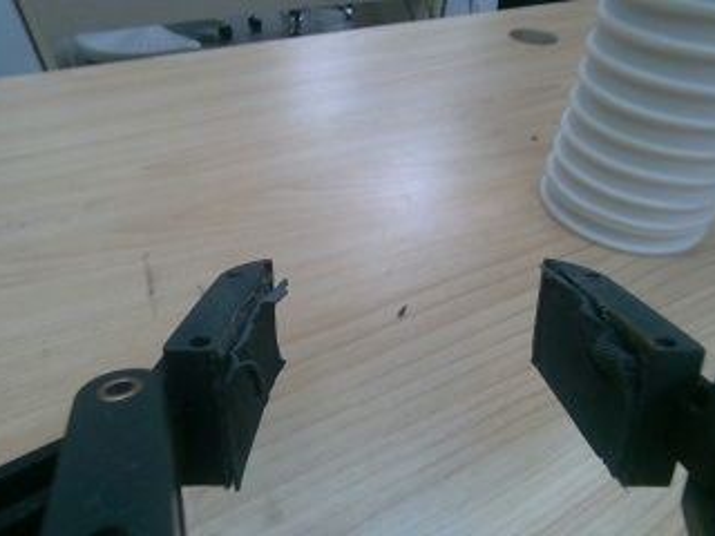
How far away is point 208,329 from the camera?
76 millimetres

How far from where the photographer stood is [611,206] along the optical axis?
235mm

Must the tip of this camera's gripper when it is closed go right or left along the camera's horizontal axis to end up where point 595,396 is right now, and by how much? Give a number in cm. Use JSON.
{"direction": "right", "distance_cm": 3.0}

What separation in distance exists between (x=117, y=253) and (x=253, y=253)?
66mm

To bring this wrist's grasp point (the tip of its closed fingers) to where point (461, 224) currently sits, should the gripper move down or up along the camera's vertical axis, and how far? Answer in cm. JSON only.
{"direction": "up", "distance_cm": 3.1}

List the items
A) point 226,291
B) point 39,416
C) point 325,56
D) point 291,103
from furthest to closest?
1. point 325,56
2. point 291,103
3. point 39,416
4. point 226,291

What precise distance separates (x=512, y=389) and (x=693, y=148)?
0.13 m

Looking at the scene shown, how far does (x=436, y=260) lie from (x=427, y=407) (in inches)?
3.20

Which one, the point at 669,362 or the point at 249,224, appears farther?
the point at 249,224

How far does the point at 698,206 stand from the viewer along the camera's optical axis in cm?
22.6

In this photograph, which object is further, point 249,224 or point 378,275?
point 249,224

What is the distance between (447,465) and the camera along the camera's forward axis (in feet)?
0.53

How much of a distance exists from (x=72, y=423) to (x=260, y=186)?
0.753 ft

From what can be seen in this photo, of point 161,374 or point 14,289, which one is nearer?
point 161,374

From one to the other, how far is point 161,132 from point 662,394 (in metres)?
0.33

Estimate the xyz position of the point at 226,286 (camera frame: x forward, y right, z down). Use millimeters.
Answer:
(90, -24, 4)

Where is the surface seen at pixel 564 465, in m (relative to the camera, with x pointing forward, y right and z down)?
(0.163, 0.070, 0.067)

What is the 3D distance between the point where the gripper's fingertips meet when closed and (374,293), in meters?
0.11

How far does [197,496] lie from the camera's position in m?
0.15

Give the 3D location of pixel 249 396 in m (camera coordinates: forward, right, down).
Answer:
(0.080, -0.018, 0.021)

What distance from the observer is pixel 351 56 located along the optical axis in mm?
430

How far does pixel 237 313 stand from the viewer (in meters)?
0.08

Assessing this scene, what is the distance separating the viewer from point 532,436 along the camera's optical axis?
170mm

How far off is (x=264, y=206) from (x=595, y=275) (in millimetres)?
202

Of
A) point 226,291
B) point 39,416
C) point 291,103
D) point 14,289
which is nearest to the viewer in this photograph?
point 226,291

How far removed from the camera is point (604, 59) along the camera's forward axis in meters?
0.21

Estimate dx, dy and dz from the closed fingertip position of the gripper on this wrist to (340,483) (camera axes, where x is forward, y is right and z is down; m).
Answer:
(0.043, -0.015, 0.062)
